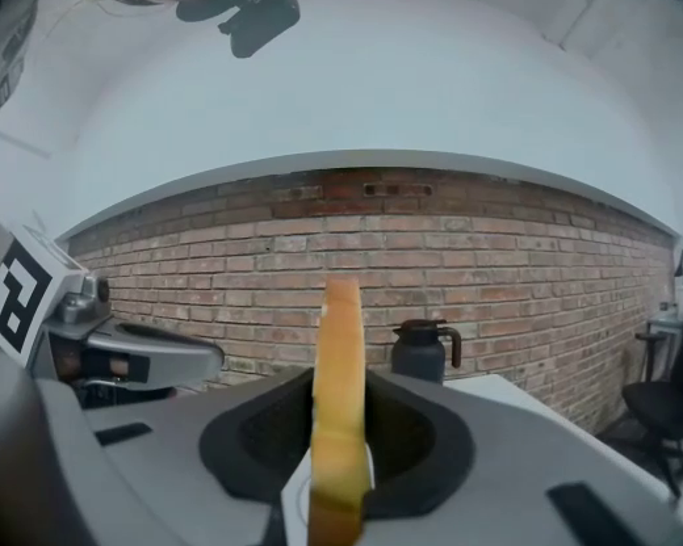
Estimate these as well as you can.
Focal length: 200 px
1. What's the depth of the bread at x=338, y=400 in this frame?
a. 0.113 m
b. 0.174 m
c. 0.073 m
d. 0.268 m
c
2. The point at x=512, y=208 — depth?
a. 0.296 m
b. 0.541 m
b
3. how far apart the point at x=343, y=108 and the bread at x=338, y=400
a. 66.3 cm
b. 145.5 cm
a
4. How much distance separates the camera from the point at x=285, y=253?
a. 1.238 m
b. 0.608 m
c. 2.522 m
b
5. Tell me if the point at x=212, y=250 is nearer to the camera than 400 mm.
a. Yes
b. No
b
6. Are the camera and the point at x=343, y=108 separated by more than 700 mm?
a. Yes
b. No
b
